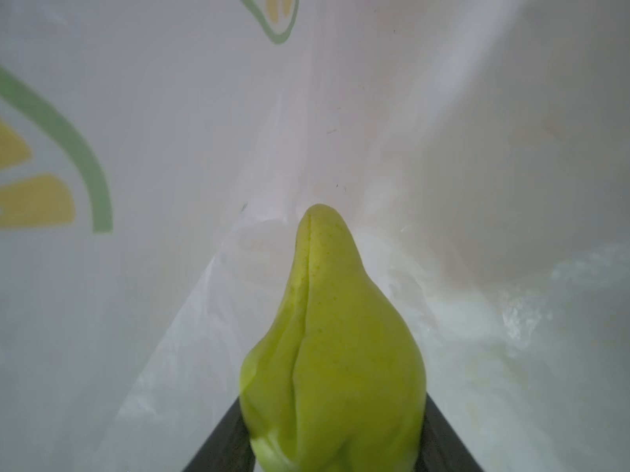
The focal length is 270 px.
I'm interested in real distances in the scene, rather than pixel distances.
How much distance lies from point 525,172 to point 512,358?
73mm

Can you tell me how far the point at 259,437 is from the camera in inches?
2.61

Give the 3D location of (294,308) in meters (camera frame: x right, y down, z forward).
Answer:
(-0.006, 0.020, 0.077)

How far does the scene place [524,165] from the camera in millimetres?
98

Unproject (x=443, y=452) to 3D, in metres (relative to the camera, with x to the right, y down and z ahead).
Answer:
(0.030, 0.047, 0.060)

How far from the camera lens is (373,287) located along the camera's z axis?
0.272 feet

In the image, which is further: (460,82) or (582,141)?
(460,82)

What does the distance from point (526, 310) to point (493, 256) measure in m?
0.023

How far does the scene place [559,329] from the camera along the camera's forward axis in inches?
3.72

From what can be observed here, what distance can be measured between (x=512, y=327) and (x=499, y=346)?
0.038 feet

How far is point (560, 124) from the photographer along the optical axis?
0.285ft

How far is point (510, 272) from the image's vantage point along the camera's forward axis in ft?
0.351

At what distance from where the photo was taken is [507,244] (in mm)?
107

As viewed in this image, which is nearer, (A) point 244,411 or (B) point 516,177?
(A) point 244,411

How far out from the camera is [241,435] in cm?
6.7
